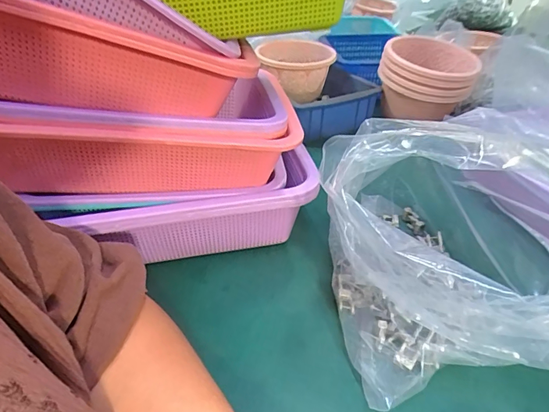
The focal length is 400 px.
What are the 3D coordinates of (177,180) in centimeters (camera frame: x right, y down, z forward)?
(-9.1, -2.4, 37.4)

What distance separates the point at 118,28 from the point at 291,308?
276 millimetres

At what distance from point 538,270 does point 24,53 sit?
1.427 ft

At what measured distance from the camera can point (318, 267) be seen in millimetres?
428

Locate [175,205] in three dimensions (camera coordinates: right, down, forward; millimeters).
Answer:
(-90, 0, 363)

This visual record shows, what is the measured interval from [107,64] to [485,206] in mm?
339

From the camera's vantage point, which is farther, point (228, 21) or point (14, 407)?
point (228, 21)

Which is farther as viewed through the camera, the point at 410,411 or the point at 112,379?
the point at 410,411

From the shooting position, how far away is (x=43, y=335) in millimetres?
206

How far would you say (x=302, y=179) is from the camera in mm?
415

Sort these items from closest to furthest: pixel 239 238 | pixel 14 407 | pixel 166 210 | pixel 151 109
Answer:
1. pixel 14 407
2. pixel 151 109
3. pixel 166 210
4. pixel 239 238

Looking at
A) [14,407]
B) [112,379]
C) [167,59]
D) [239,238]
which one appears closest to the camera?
[14,407]

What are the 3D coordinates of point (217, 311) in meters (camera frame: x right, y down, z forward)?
(-0.054, 0.099, 0.373)

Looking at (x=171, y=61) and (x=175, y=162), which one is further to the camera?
(x=175, y=162)

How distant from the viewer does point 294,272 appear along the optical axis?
0.425 meters

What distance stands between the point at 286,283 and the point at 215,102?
19.4cm

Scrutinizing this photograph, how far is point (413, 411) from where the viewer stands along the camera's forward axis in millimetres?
304

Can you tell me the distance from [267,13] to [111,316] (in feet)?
0.819

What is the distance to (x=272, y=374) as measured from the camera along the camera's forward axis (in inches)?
13.02

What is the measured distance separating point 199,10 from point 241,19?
3.3cm

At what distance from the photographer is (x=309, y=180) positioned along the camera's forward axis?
0.394 metres

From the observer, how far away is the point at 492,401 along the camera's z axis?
31.1 centimetres

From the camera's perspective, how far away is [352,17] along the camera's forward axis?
1.230 m
